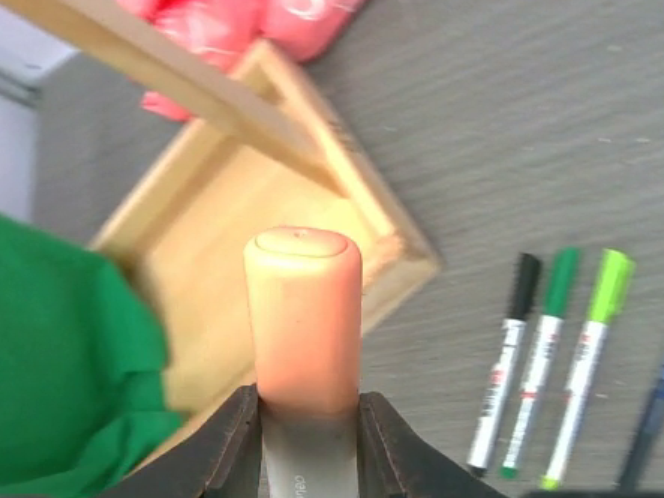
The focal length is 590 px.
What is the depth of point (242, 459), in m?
0.102
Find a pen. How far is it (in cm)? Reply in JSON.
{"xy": [615, 276], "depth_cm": 32.6}
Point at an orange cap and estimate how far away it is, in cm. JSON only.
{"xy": [305, 272], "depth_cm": 11.0}
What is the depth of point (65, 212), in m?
0.697
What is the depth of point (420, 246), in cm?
38.3
